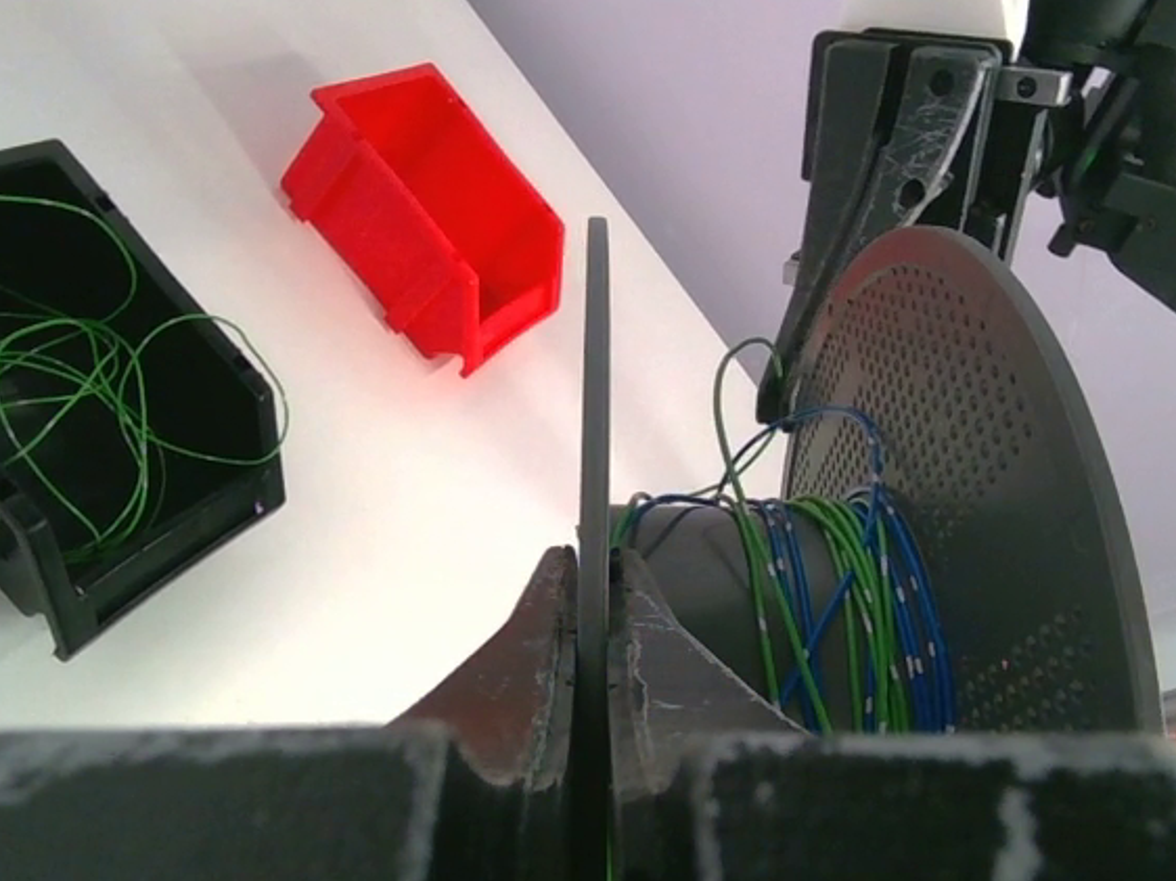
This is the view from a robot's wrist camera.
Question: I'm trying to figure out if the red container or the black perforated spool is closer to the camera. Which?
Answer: Closer: the black perforated spool

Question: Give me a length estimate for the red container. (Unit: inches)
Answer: around 7.6 in

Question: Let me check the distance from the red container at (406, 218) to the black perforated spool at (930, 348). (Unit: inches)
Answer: ~16.5 in

